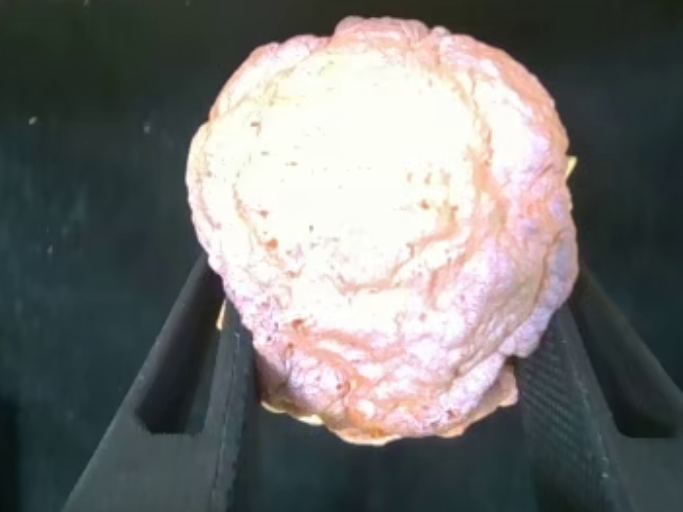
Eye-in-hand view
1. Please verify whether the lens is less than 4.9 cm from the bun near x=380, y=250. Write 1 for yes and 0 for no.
0
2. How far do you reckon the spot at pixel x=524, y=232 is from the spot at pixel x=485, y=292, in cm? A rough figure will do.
~1 cm
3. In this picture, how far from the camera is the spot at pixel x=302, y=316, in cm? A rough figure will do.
~9 cm
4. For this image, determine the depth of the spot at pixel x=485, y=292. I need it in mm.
~89 mm
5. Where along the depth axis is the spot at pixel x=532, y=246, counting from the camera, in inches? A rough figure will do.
~4 in
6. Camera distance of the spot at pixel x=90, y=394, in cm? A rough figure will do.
~14 cm
